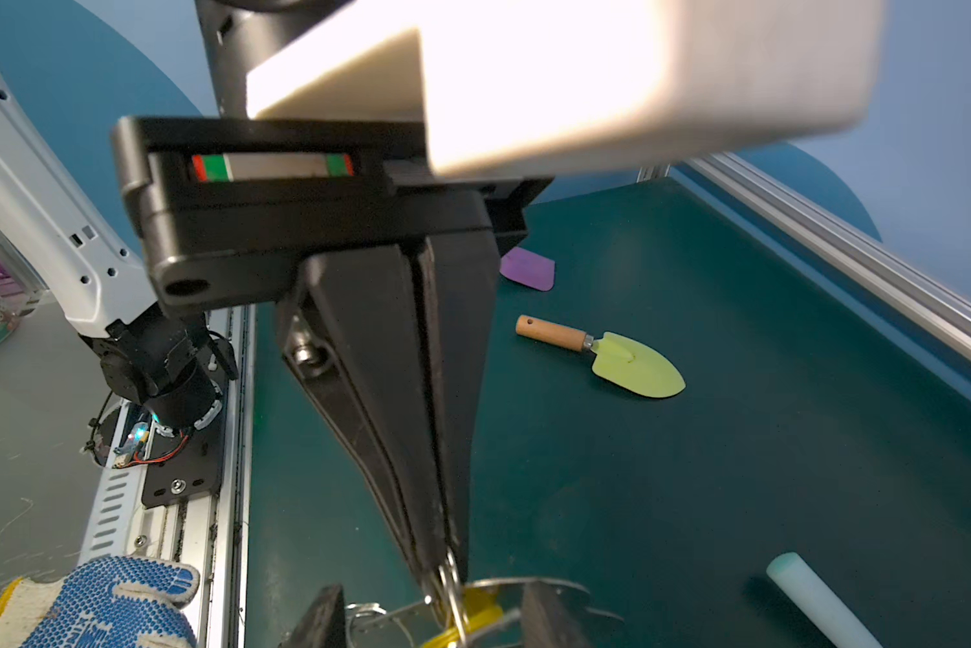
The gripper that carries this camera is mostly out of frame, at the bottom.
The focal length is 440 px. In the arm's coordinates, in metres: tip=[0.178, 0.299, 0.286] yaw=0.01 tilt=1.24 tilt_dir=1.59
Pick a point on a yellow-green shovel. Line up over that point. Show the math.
Yellow-green shovel: at (609, 357)
Where the gripper would land: (424, 617)
Gap right in the image: about 0.199 m
Gap up in the image: about 0.301 m
Image right, in the arm's axes = (cos(yaw), sin(yaw)) = (cos(0.01), sin(0.01)) = (1.000, 0.010)
Image up, in the arm's axes = (-sin(yaw), cos(yaw)) = (-0.010, 1.000)
Move = gap right * image right + gap up * image up = 0.199 * (1.000, 0.010) + 0.301 * (-0.010, 1.000) = (0.196, 0.303) m
Target = tip + move = (0.178, 0.299) + (0.196, 0.303) = (0.374, 0.602) m
Length of the move = sqrt(0.196^2 + 0.303^2) = 0.361 m
Lined up before the move (within 0.02 m)? 0.361 >= 0.02, so no
